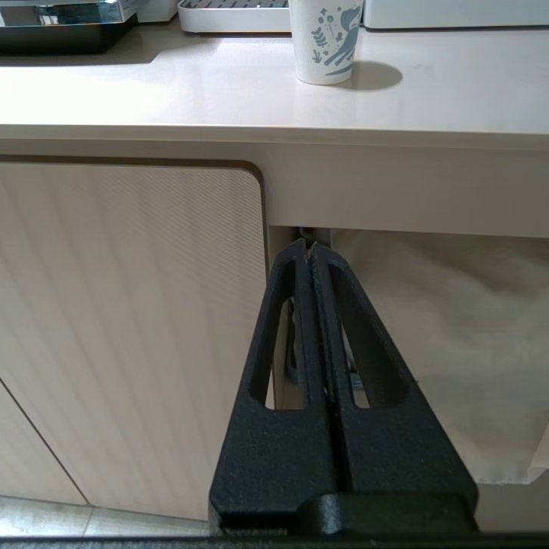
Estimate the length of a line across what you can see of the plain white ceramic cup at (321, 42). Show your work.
True size: about 5.6 cm
Edge pixels: (293, 42), (356, 42)
Size in pixels = 356 - 293 = 63 px
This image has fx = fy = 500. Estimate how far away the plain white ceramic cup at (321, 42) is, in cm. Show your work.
Distance = focal length * true size / size in pixels = 500 * 5.6 / 63 = 44.4 cm
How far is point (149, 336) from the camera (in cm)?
60.0
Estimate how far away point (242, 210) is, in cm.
45.4
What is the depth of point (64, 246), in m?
0.515
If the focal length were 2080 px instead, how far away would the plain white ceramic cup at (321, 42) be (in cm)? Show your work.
Distance = focal length * true size / size in pixels = 2080 * 5.6 / 63 = 184.9 cm
